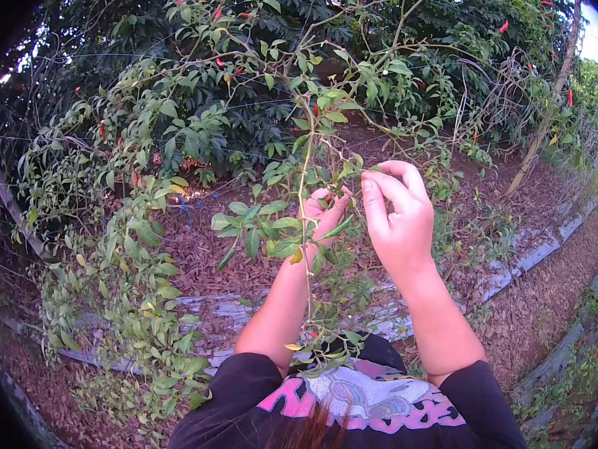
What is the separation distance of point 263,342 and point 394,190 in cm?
28.9

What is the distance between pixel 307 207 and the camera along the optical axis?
34.2 cm

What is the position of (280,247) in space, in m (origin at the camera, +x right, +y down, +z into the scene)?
(-0.019, 0.024, 0.233)

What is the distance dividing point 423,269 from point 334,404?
191mm

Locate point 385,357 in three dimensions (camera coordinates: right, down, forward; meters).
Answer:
(0.197, 0.313, 0.444)

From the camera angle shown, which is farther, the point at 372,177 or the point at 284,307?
the point at 284,307

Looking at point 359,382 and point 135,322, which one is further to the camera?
point 359,382

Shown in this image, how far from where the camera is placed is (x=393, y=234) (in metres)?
0.216

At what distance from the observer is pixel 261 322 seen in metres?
0.339

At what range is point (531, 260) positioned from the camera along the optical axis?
138.1 cm

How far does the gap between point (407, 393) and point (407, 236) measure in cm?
21.4

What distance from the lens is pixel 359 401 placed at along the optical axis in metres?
0.214

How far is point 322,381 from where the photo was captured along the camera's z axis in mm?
243

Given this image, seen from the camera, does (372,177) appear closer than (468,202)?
Yes

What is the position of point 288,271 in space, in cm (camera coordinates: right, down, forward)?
(-1.6, 7.2, 34.8)

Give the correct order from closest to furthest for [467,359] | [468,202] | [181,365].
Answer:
[181,365], [467,359], [468,202]

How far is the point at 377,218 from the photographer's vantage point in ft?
0.750

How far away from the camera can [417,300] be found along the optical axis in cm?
23.7

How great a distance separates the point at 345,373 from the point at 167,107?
0.451 metres

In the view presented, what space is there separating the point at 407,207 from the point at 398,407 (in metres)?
0.236

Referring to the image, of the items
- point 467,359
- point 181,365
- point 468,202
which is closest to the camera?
point 181,365

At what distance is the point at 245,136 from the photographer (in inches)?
83.98

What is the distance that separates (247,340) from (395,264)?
0.261m
